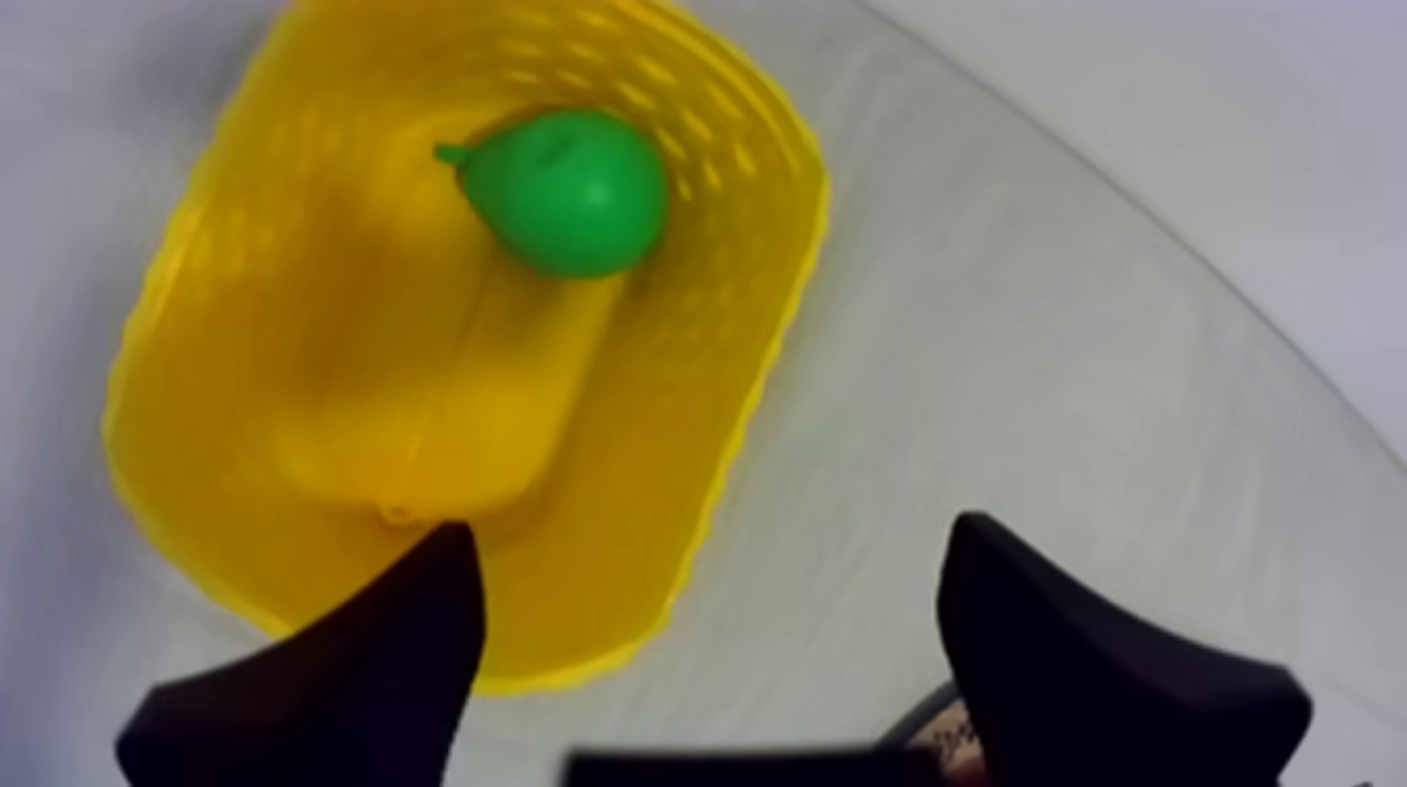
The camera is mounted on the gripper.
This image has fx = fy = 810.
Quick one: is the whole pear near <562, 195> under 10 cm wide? Yes.
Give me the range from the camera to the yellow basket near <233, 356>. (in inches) 10
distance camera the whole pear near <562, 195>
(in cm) 27
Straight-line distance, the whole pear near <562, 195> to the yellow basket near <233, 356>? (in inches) 5
